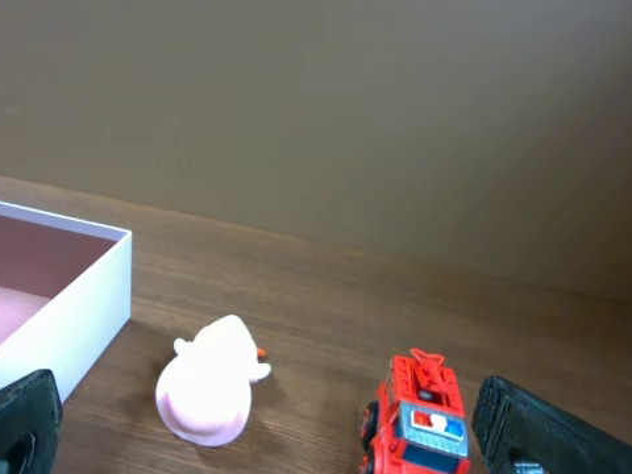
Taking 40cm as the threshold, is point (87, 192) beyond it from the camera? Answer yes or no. yes
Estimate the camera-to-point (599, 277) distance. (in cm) 65.4cm
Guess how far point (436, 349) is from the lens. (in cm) 45.5cm
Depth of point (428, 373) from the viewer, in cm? 30.3cm
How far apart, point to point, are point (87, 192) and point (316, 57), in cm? 39.0cm
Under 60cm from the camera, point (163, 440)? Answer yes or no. yes
